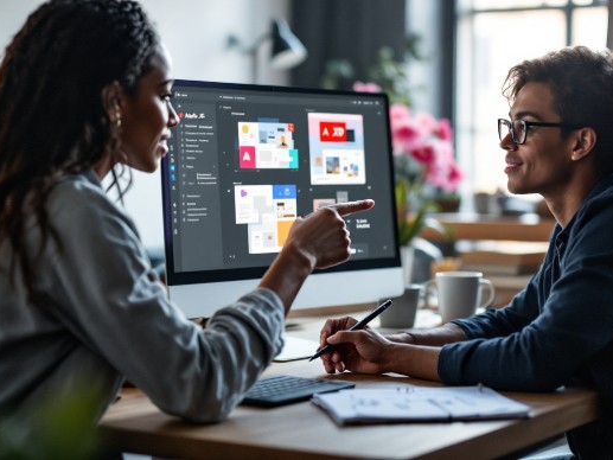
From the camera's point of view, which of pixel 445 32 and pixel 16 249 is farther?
pixel 445 32

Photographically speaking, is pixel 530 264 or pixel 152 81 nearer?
pixel 152 81

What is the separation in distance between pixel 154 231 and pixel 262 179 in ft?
13.1

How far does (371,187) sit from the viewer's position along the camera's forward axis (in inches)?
77.3

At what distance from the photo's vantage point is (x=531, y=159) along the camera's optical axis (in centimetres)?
163

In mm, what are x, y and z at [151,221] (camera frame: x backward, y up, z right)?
(-5679, 50, -869)

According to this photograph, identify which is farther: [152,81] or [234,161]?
[234,161]

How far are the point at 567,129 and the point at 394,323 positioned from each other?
0.62 metres

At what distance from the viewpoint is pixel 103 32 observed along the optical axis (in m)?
1.16

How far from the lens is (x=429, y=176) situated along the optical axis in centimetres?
289

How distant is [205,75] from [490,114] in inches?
72.4

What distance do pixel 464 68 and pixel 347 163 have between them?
4.79 metres

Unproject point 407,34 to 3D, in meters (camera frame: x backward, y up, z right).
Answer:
(-6.25, 1.21, 0.62)

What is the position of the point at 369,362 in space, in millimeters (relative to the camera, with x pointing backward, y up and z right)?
(-1505, -197, 93)

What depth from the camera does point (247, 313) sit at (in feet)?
3.94

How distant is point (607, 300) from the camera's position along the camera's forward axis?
1.36m

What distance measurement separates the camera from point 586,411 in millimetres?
1350

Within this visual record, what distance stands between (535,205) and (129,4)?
152 inches

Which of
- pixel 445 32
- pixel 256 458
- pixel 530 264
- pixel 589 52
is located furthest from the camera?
pixel 445 32

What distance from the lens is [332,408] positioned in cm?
122

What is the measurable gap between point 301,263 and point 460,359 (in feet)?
0.89

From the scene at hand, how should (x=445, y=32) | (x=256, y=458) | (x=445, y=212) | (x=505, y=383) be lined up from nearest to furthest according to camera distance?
(x=256, y=458)
(x=505, y=383)
(x=445, y=212)
(x=445, y=32)

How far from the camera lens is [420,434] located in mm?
1128
